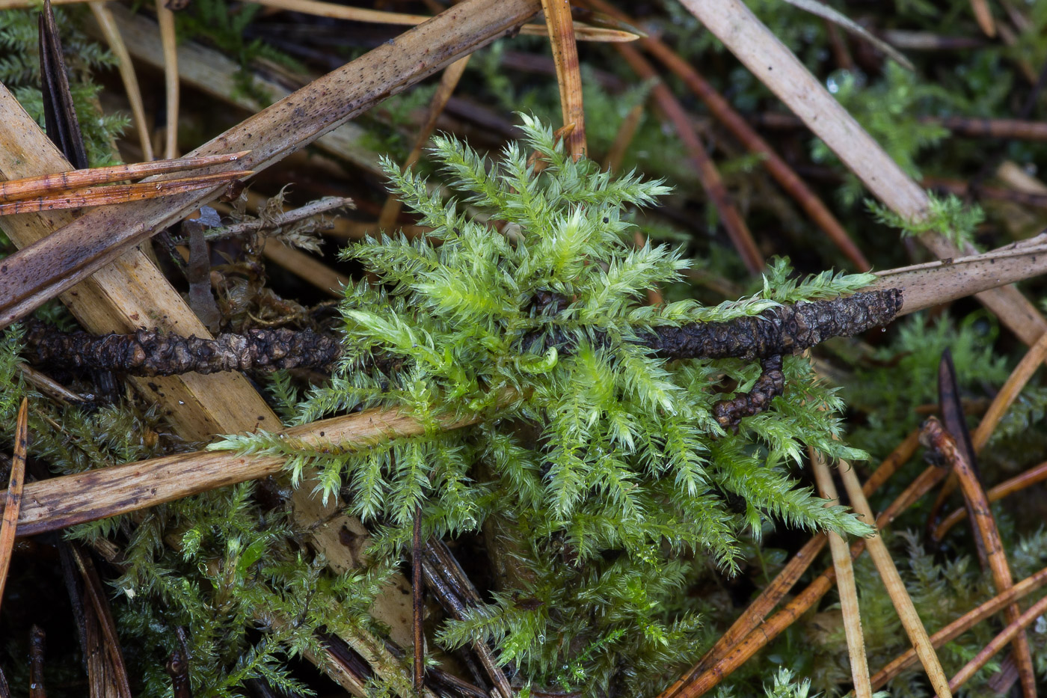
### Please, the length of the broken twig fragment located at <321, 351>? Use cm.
around 6.1 cm

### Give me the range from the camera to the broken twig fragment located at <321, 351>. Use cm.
around 6.0 cm

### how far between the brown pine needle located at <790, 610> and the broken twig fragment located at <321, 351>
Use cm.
around 4.1 cm

